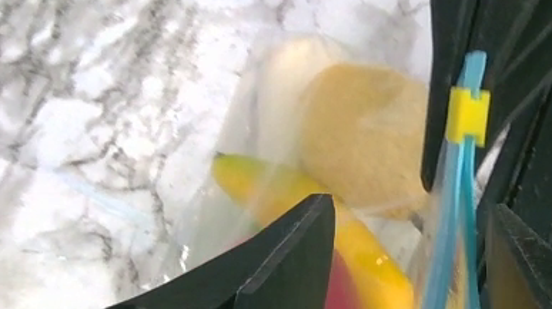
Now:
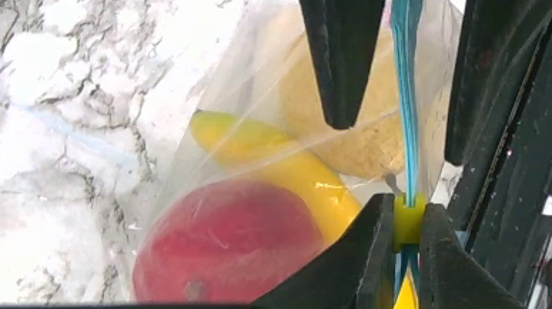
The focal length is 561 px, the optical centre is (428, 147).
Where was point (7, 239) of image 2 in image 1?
[25, 298]
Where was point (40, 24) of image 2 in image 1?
[70, 91]
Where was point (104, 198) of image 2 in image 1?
[121, 258]
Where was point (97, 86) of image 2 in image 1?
[120, 149]
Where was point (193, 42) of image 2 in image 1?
[212, 108]
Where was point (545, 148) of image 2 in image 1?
[545, 212]
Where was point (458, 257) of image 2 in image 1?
on the gripper
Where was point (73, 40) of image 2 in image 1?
[100, 105]
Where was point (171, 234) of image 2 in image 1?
hidden
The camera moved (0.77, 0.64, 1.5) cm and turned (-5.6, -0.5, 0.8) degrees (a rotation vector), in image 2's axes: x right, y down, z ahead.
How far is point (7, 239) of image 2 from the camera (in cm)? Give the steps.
In image 1: (25, 298)
Lens distortion: too large to triangulate
Depth by eye ≈ 28.3 cm
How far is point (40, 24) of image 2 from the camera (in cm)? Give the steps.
In image 1: (70, 91)
Lens distortion: too large to triangulate
Depth by eye ≈ 30.2 cm
